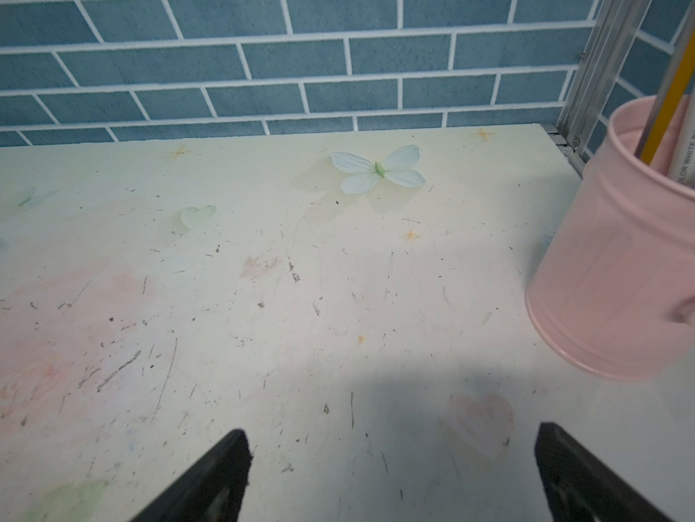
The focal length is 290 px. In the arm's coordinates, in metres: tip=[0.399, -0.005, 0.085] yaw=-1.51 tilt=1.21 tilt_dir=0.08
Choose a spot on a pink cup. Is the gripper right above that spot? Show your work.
Pink cup: at (632, 280)
Where the gripper would land: (392, 484)
Gap right in the picture ≈ 0.111 m
Gap up in the picture ≈ 0.061 m
Picture right, in the arm's axes = (cos(yaw), sin(yaw)) = (cos(-1.51), sin(-1.51)) = (0.061, -0.998)
Picture up, in the arm's axes = (-sin(yaw), cos(yaw)) = (0.998, 0.061)
Move = gap right × picture right + gap up × picture up = 0.111 × (0.061, -0.998) + 0.061 × (0.998, 0.061) = (0.068, -0.107) m
Goal = tip + move = (0.399, -0.005) + (0.068, -0.107) = (0.467, -0.112) m
Length of the move = √(0.068² + (-0.107)²) = 0.127 m
Lined up (within 0.02 m)? 0.127 ≥ 0.02, so no
